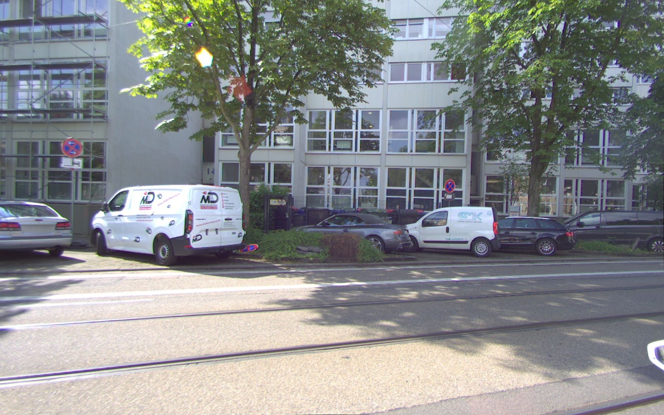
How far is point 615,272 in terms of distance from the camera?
859 centimetres

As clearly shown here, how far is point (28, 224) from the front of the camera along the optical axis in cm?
828

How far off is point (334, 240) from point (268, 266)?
2.66m

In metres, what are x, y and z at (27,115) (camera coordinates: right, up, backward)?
(-13.83, 4.08, -15.33)

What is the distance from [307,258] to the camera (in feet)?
30.5

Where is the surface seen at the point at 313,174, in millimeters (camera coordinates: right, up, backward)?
(-1629, 2597, -26116)

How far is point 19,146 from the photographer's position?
673 inches

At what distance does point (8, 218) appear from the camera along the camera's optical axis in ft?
25.9

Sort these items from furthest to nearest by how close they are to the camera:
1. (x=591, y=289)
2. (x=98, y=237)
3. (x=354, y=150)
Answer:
(x=354, y=150)
(x=98, y=237)
(x=591, y=289)

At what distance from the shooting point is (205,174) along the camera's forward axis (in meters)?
23.6

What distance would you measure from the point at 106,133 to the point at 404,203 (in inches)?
671

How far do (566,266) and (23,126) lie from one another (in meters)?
23.4

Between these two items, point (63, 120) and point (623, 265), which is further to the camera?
point (63, 120)

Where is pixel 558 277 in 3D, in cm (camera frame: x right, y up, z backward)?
(510, -147, -776)

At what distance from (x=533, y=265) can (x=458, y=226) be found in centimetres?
285

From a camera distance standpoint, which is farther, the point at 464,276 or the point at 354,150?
the point at 354,150

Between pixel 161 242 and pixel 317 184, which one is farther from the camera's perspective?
pixel 317 184

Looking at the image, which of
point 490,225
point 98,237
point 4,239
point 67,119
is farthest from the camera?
point 67,119

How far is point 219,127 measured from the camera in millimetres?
13164

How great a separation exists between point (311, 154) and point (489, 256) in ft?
48.6

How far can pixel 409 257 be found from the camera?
10214mm

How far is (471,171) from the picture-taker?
1083 inches

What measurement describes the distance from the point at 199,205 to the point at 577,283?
27.9ft
